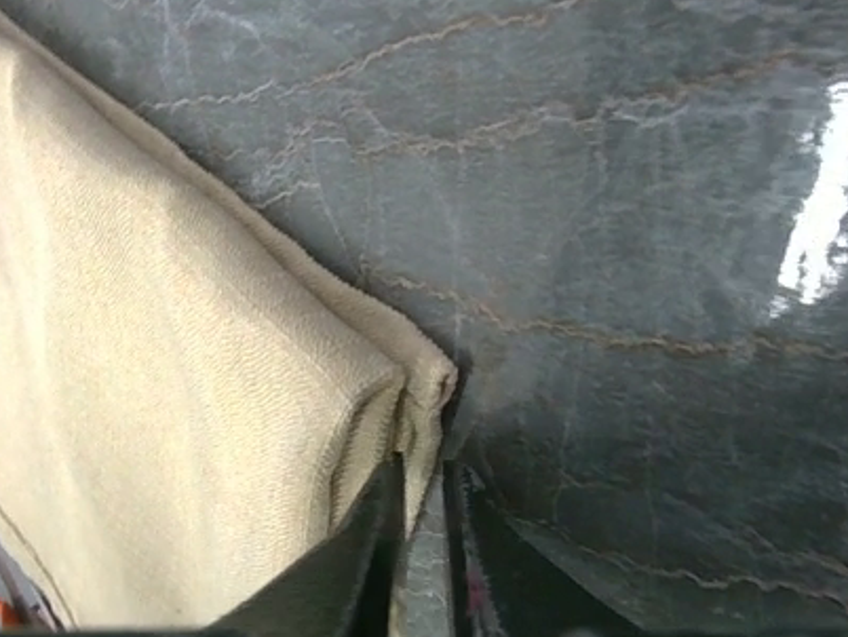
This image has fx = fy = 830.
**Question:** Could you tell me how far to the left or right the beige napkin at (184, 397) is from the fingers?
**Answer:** It comes to 0.06 metres left.

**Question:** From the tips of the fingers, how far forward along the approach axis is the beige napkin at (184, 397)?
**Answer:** 0.04 metres.

